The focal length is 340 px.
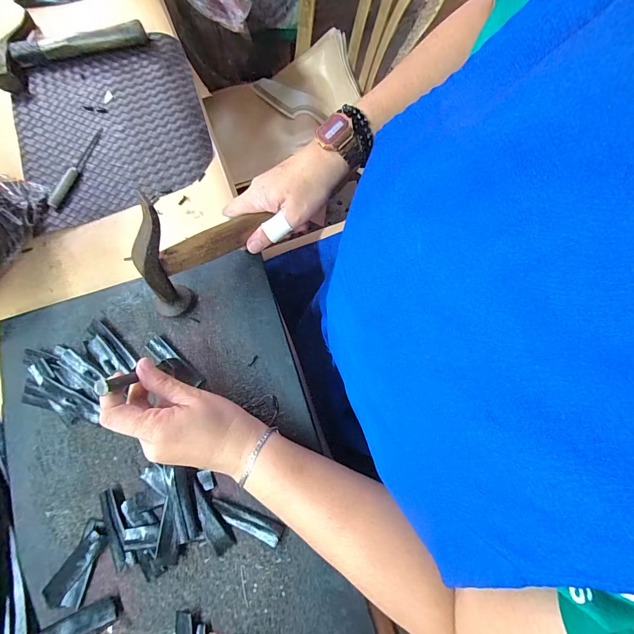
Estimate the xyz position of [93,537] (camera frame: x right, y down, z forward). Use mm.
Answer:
(-203, 200, 306)

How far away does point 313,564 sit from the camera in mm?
303

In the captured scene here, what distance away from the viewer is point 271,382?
13.45 inches

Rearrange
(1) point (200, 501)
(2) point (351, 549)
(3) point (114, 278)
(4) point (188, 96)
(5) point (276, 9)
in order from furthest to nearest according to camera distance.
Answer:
(5) point (276, 9) → (4) point (188, 96) → (3) point (114, 278) → (1) point (200, 501) → (2) point (351, 549)

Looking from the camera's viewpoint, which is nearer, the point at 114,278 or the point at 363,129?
the point at 363,129

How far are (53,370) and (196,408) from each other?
0.578 feet

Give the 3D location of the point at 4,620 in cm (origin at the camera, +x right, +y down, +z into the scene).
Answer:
(-26.7, 26.0, 28.9)

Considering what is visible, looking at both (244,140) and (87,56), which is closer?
(87,56)

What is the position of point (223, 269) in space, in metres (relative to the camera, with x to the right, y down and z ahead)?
(-0.103, -0.053, 0.372)

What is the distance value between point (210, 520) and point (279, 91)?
3.260ft

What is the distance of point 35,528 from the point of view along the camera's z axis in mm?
317

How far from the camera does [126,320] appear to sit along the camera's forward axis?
36.3cm

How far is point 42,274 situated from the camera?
0.40m

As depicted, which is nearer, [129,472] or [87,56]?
[129,472]

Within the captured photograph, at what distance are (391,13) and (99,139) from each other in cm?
59.7

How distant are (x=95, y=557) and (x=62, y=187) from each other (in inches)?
16.25

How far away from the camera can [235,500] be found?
1.037 ft

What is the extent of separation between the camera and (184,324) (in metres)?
0.36

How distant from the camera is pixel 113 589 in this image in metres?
0.30

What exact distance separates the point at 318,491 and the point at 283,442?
4.9cm

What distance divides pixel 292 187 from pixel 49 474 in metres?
0.36

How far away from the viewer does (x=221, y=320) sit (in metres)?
0.36

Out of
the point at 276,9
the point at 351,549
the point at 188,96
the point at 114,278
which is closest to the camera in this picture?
the point at 351,549
